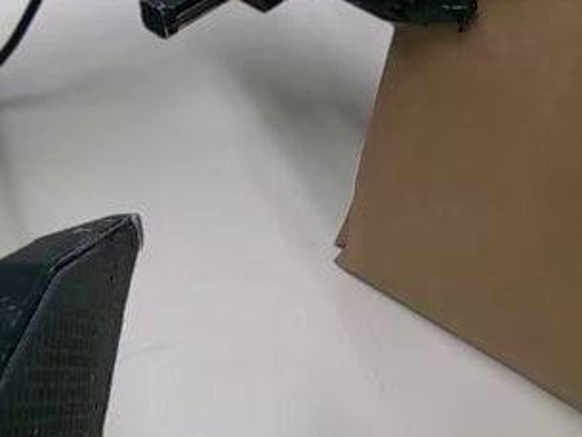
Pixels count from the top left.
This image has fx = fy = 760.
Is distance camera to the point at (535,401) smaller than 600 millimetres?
Yes

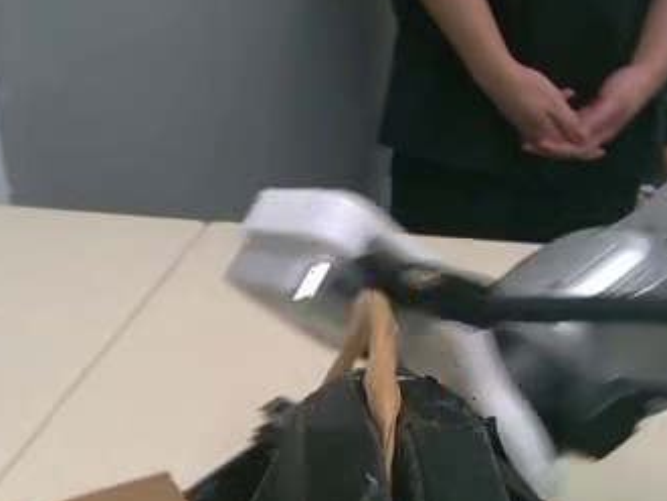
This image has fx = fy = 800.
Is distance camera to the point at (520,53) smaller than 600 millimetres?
No

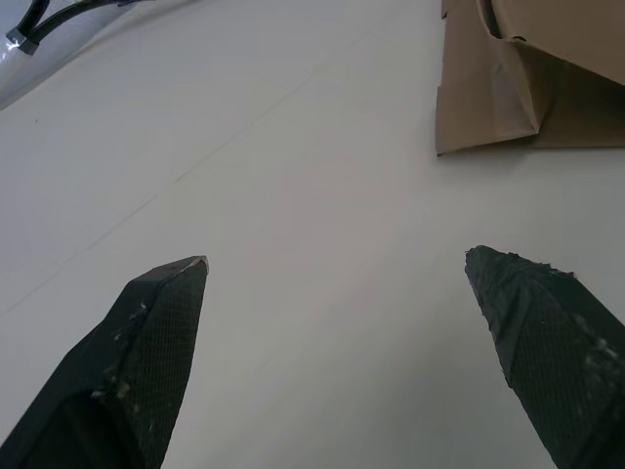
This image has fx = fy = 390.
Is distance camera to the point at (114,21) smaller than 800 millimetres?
Yes

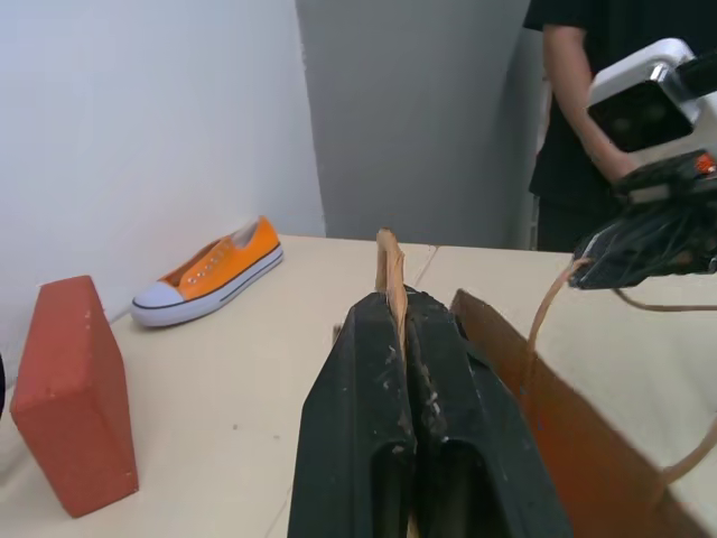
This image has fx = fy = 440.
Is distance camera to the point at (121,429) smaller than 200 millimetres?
No

